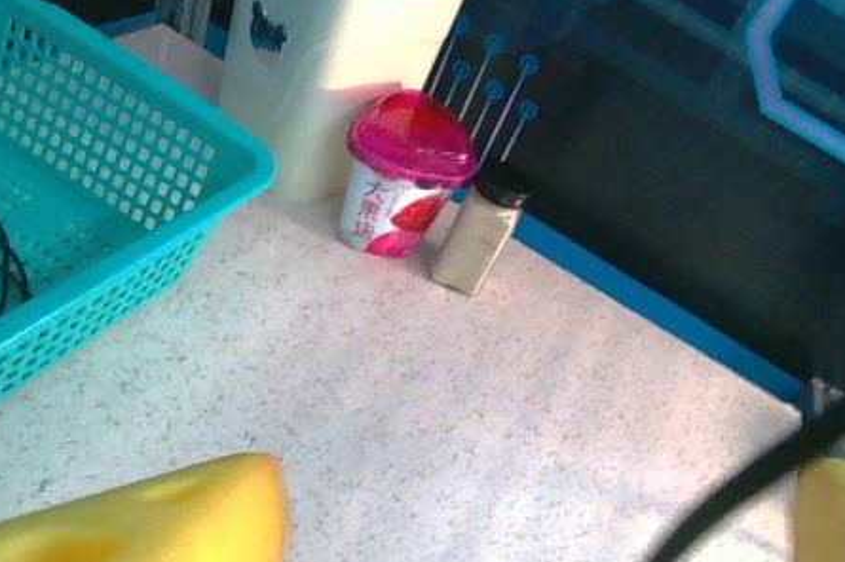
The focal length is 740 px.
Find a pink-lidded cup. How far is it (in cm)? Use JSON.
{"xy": [414, 152], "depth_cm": 52.1}
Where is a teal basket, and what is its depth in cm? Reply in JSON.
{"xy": [105, 169], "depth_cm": 48.6}
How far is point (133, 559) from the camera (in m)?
0.066
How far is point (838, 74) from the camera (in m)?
0.587
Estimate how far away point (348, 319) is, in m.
0.525
